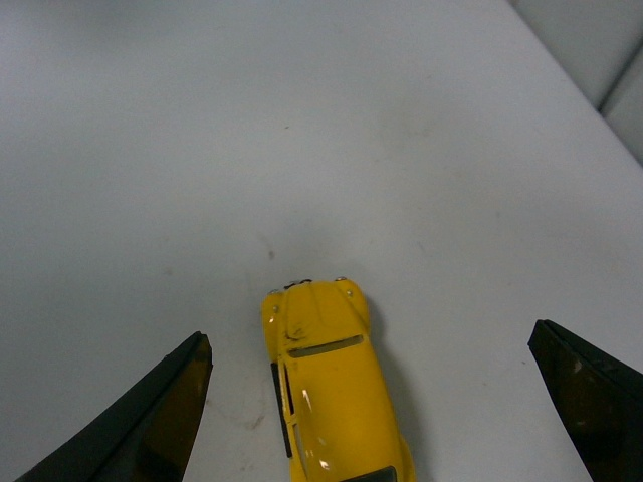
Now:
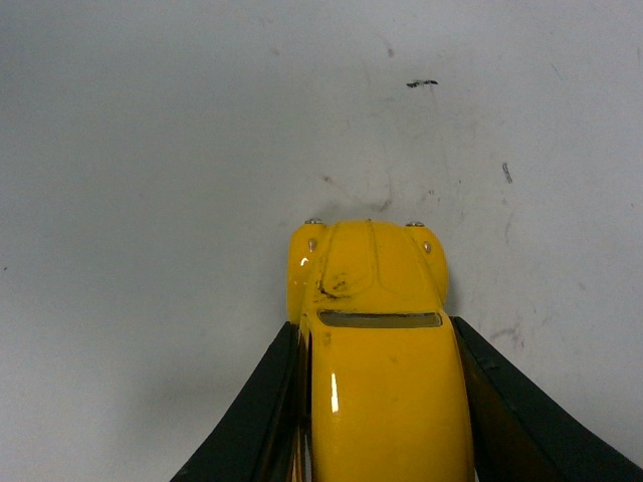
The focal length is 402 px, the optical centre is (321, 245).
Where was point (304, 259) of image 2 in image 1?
moved
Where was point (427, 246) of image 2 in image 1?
moved
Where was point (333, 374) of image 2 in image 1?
moved
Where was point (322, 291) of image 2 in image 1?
moved
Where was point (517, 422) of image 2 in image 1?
on the gripper
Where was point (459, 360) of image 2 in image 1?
on the gripper
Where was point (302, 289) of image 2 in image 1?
moved
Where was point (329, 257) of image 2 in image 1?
moved
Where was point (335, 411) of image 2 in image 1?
moved
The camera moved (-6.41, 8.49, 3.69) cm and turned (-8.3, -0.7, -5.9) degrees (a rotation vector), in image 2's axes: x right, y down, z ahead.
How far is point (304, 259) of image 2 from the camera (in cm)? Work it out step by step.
In image 1: it moved, so can't triangulate
Estimated depth ≈ 11.1 cm
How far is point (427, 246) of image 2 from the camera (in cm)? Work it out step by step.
In image 1: it moved, so can't triangulate
Estimated depth ≈ 11.5 cm
